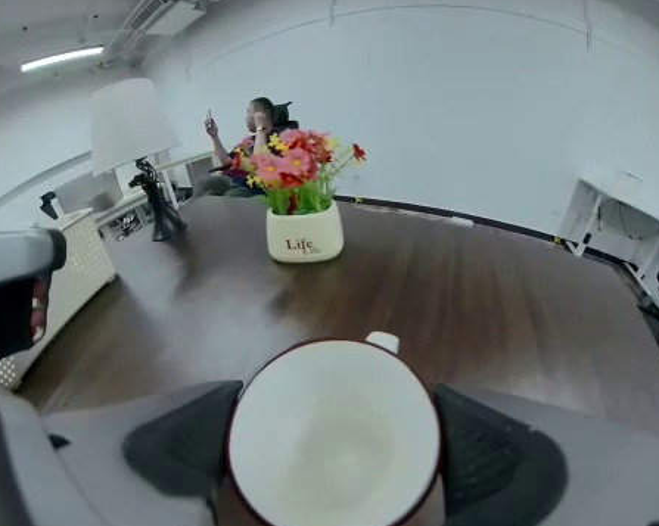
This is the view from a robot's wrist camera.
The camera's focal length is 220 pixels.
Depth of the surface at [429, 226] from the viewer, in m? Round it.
Around 0.43 m
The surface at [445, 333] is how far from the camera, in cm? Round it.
Around 22 cm
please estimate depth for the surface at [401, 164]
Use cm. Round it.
Around 221 cm
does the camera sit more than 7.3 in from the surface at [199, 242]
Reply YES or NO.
YES
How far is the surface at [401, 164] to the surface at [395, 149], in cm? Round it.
Around 17 cm
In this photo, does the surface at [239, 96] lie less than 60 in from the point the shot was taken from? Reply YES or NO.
NO
